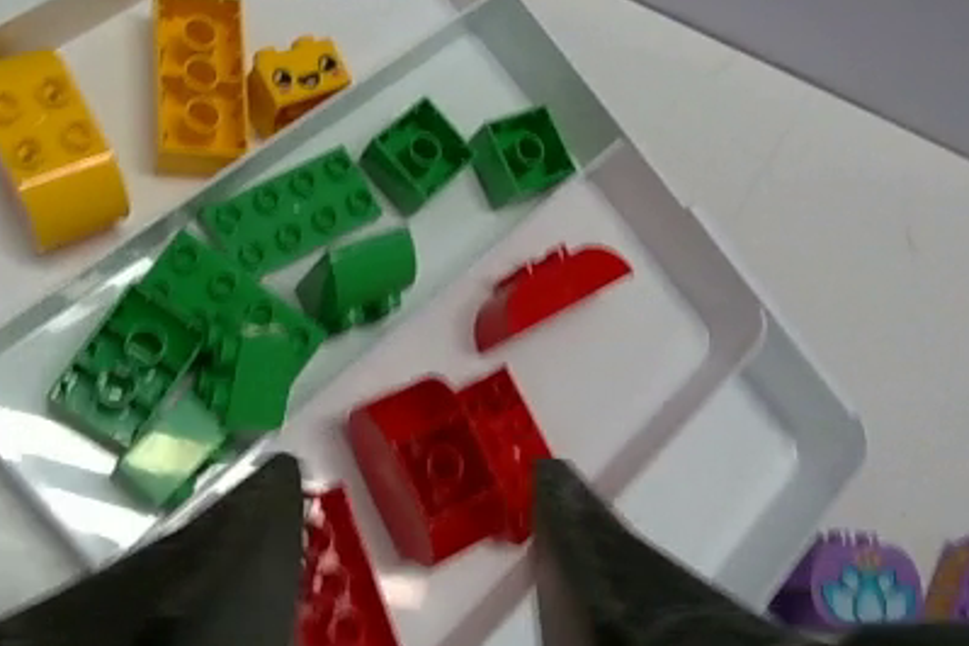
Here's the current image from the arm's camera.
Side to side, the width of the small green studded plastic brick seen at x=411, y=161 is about 38 mm.
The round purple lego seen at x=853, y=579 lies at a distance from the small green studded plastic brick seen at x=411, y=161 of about 255 mm.
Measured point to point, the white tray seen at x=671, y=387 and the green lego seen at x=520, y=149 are 122 mm apart.
